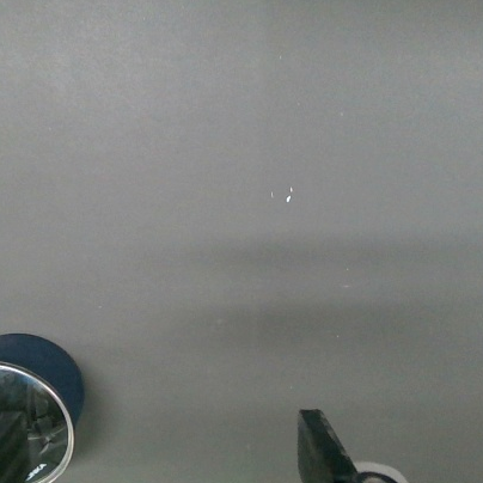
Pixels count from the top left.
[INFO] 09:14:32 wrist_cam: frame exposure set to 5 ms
How far forward of the tool tip is the dark blue pot @ (41, 359), along the tool axis (millimetres)? Tell me briefly. Answer: Estimated 369 mm.
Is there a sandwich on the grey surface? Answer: No, there isn't.
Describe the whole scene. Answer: A plain grey surface fills most of the view, with a few tiny white specks and soft shadows across it. At the lower left, a dark blue round object with a glassy, silver-rimmed top is partly cut off by the edge. At the bottom right, a dark part, probably the gripper's, sticks up beside a bit of something white and curved.
What's the sideways correction so the jaws line up with the dark blue pot @ (41, 359) (millimetres)? Tell me briefly. Answer: Something like 168 mm left.
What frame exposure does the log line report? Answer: 5 ms
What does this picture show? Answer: A mostly bare grey surface with a dark blue round object with a shiny rim at the lower left and a black part poking in from the bottom edge.
